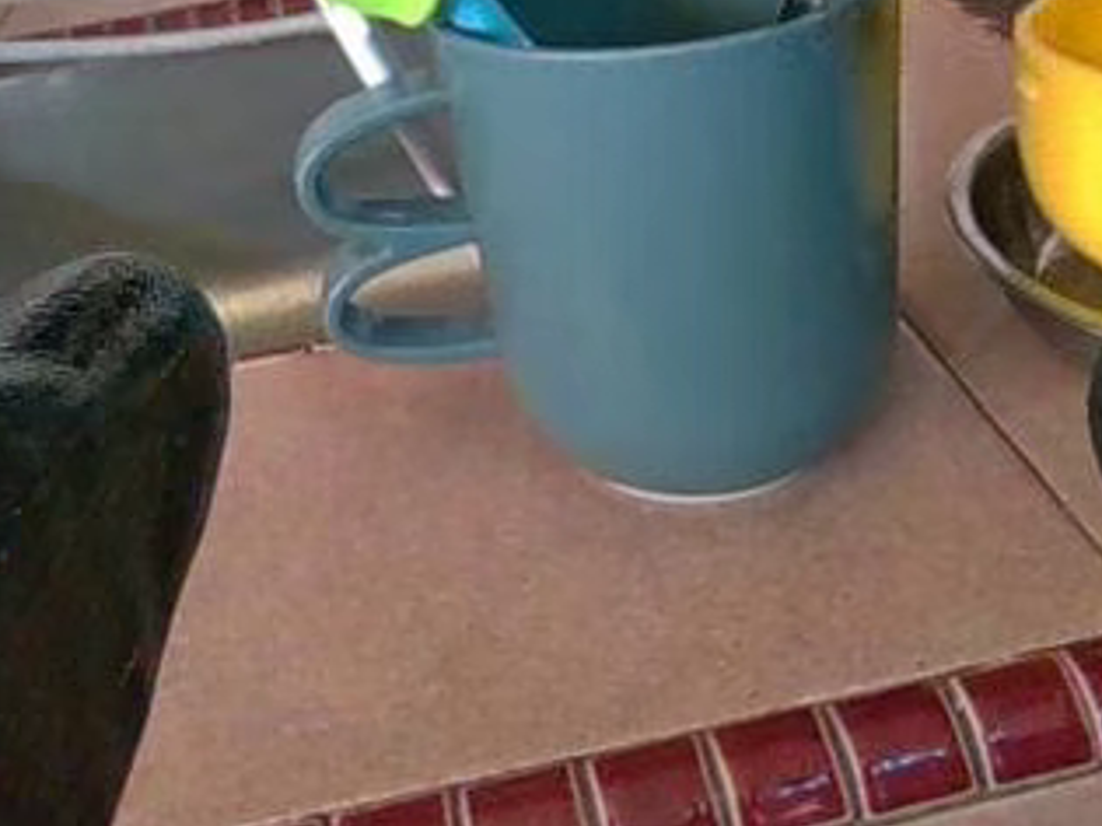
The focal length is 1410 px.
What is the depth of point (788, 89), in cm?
22.6
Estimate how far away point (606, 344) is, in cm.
24.6
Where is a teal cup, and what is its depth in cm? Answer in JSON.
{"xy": [673, 204], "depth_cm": 23.0}
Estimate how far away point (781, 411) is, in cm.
25.4
